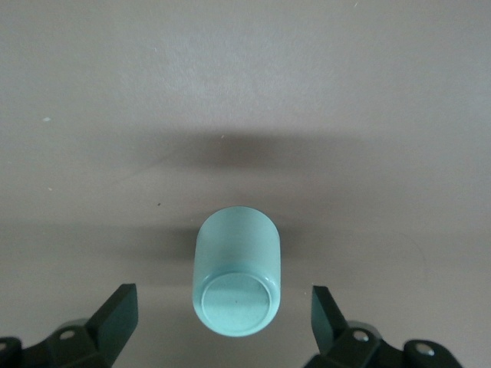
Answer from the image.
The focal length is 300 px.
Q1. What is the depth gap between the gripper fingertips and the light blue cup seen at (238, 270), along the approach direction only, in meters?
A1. 0.017 meters

